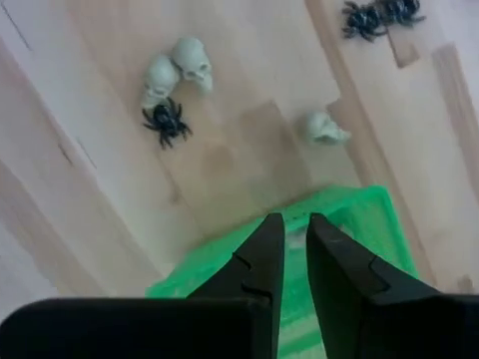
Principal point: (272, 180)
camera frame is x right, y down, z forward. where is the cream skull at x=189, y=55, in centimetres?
(-4.8, -7.3, 19.3)

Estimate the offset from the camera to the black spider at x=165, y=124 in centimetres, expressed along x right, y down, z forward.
(-6.9, -3.5, 21.2)

